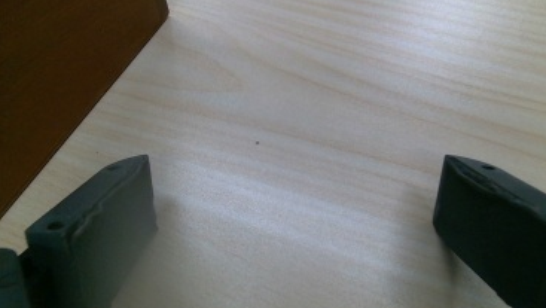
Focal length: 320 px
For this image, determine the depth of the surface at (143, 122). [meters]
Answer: The camera is 0.114 meters from the surface at (143, 122).
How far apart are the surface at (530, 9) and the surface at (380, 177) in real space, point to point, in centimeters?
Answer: Straight line: 11.4 centimeters.
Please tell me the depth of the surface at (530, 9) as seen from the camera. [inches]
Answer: 5.7 inches from the camera.
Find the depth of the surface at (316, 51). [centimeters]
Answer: About 13.0 centimeters.
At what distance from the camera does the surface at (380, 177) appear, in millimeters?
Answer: Estimated at 106 millimeters.
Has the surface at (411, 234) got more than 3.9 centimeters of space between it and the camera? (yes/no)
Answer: Yes.
